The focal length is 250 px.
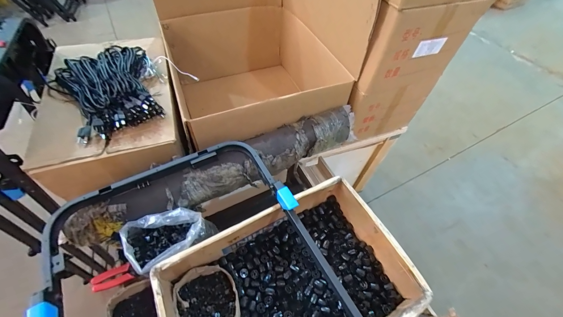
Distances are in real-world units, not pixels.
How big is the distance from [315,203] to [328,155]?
33.0cm

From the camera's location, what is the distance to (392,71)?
2.434ft

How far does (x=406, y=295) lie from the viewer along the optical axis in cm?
61.9

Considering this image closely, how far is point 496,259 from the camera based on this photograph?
56.84 inches

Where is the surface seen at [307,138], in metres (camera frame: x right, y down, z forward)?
(0.079, -0.062, 0.768)

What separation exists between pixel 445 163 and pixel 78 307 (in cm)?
231.0

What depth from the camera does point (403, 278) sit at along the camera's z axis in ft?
2.087

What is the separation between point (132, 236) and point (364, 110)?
0.784m

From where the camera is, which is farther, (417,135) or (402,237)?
(417,135)

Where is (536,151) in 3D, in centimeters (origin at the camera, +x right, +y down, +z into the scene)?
(194.6, -5.7, 189.2)

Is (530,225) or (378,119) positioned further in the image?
(530,225)

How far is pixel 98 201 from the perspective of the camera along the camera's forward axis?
581 millimetres

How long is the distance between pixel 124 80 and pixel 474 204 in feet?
6.677

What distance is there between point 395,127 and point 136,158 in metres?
0.945

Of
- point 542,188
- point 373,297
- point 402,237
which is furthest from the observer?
point 542,188

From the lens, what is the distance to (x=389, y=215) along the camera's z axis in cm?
155.4

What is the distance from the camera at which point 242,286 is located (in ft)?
2.087

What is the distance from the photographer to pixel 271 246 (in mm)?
697

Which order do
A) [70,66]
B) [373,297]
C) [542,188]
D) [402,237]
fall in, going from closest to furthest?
[373,297]
[70,66]
[402,237]
[542,188]

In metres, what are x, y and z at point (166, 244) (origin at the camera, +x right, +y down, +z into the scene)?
(-0.286, 0.214, 0.615)

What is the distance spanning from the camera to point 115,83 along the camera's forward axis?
2.317 ft

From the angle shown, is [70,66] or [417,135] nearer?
[70,66]

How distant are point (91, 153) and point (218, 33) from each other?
27.29 inches
